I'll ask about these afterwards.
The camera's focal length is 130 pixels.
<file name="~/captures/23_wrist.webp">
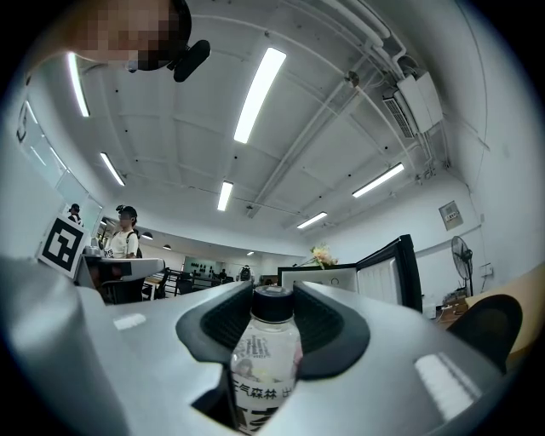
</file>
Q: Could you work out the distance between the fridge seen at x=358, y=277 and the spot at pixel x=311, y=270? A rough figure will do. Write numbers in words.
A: twenty-two centimetres
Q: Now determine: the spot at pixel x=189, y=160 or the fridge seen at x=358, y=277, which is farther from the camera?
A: the spot at pixel x=189, y=160
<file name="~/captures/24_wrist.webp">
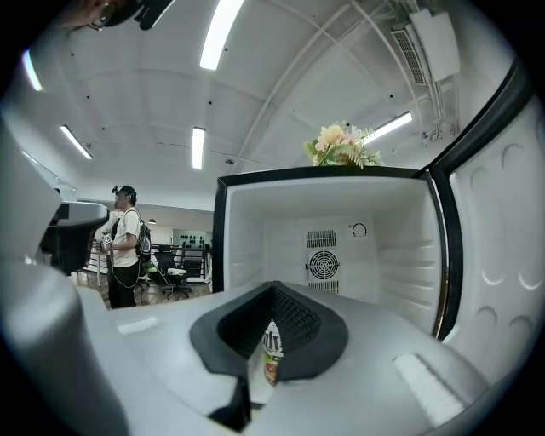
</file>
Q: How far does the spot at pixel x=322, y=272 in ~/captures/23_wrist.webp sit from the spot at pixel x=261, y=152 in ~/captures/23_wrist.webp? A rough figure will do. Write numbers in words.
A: two hundred seventy-two centimetres
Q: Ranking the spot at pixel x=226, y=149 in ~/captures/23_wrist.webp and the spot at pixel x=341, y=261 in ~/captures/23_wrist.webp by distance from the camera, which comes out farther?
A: the spot at pixel x=341, y=261 in ~/captures/23_wrist.webp
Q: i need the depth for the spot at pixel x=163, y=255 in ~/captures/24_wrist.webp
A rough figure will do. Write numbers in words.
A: two hundred thirty-four centimetres
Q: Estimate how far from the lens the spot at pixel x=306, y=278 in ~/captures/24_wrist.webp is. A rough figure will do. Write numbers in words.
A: thirty-four centimetres
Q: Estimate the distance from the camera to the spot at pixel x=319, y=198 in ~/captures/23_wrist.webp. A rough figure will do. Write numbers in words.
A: three hundred eighty-seven centimetres
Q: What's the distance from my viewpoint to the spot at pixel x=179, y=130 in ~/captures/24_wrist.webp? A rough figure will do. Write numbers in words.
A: two hundred twenty-eight centimetres
